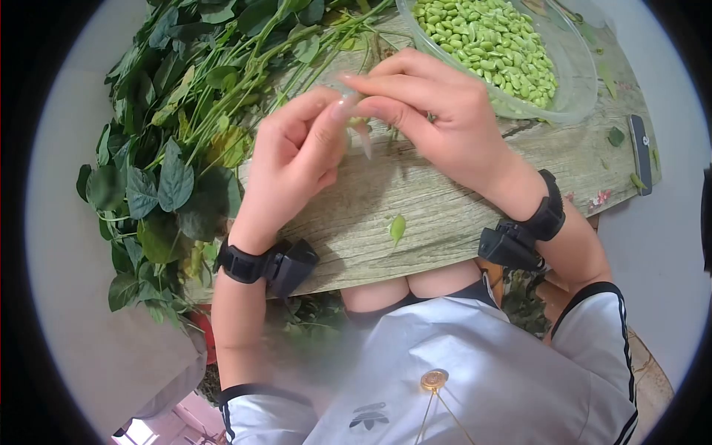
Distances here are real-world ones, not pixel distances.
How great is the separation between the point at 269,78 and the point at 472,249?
1.029ft

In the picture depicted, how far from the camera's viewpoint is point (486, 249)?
0.679ft

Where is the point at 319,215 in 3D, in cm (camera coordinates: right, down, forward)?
(-5.7, -0.6, 24.2)

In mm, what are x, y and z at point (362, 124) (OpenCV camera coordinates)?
(-7, -71, 157)

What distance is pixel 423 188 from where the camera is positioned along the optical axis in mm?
225

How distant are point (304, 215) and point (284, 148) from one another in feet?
0.373

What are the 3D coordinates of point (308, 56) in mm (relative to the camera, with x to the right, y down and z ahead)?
(-72, -187, 202)

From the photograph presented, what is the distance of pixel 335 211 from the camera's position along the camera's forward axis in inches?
9.41

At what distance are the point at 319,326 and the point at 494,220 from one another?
2.930 ft

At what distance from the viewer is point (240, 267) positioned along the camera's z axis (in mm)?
178

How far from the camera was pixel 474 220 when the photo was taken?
22.4 cm

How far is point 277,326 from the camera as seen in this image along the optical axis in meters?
0.846

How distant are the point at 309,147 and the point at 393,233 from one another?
0.124m

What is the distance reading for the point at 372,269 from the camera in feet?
0.792

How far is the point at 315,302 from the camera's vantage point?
912mm

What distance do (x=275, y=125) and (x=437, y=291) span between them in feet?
1.314

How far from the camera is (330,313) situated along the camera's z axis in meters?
0.913
